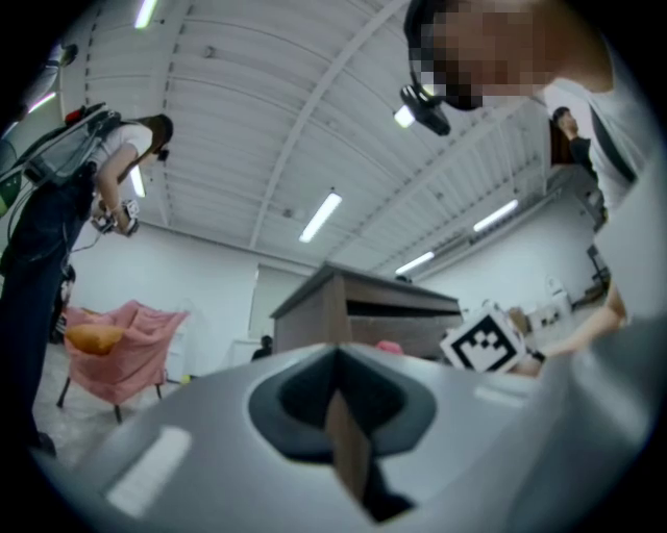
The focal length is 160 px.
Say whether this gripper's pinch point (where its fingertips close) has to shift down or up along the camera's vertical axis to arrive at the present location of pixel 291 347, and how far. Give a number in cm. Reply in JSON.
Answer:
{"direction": "down", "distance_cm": 17.5}

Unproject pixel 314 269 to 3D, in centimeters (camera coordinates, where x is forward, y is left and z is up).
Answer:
(419.4, 54.2, -6.0)

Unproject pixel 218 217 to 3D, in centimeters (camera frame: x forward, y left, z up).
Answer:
(253.1, 222.5, 96.1)

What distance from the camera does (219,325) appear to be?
2359 millimetres

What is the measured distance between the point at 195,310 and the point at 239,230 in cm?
178.0

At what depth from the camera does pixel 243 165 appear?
5.923ft

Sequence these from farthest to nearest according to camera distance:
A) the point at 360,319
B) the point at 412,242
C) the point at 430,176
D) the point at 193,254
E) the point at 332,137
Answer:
the point at 412,242 → the point at 193,254 → the point at 430,176 → the point at 332,137 → the point at 360,319

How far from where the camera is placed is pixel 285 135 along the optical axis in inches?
61.52

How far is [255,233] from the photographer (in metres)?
2.802

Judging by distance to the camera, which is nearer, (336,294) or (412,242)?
(336,294)

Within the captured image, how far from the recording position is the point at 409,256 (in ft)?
12.850

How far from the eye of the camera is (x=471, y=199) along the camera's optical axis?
8.091 ft

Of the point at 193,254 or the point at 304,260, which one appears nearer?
the point at 193,254

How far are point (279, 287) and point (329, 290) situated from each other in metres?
3.417

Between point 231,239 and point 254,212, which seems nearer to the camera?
point 254,212

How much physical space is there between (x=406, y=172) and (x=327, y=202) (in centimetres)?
133.9

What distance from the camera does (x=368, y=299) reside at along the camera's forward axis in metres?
0.294

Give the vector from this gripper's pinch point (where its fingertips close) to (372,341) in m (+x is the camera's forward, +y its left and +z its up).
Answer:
(0.141, -0.058, -0.077)

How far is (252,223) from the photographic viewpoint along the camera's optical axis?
2808 mm

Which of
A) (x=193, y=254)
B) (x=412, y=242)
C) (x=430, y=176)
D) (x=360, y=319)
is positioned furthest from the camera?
(x=412, y=242)

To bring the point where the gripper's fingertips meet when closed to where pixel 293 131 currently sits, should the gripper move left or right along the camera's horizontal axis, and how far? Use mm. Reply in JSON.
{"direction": "left", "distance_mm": 471}

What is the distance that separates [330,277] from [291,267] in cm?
367.2

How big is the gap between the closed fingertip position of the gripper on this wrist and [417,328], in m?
0.322

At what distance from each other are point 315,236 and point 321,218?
36.79 inches

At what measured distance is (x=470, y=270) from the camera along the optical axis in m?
3.592

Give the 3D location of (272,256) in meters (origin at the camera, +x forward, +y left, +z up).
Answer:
(3.612, 1.485, 0.248)

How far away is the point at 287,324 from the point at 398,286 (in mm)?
351
